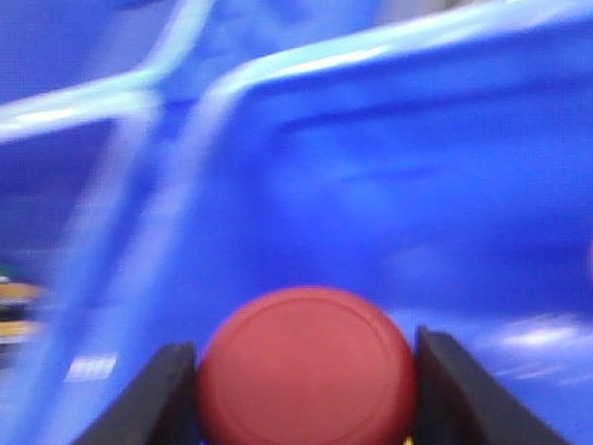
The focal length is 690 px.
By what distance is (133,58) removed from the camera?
0.761m

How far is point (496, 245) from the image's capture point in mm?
372

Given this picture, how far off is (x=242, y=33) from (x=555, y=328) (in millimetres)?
236

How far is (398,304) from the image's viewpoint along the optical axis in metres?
0.396

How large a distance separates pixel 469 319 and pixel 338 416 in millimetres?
268

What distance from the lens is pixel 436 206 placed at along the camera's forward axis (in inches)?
14.00

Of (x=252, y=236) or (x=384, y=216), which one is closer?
(x=252, y=236)

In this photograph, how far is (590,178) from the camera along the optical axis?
293 mm

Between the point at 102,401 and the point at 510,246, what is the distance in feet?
0.722

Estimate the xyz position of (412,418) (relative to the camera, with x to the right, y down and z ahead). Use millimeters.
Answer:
(20, 33, 118)

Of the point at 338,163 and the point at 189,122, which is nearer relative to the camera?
the point at 338,163

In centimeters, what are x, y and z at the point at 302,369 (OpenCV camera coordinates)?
(0.1, 2.5, 12.1)

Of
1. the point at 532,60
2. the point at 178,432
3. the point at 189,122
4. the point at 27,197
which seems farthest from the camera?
the point at 27,197

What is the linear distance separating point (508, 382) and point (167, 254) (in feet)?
0.586

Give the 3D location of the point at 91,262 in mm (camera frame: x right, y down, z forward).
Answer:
(-94, 18, 319)

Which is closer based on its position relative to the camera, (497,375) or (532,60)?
(532,60)

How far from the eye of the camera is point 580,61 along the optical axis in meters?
0.235

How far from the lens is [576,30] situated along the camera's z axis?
22.4 cm

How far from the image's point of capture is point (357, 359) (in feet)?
0.400

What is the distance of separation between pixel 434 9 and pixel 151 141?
24.7 cm

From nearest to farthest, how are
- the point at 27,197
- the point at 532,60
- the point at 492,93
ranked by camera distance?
the point at 532,60
the point at 492,93
the point at 27,197

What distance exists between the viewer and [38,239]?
1.936 ft

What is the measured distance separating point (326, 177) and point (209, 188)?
0.243 feet
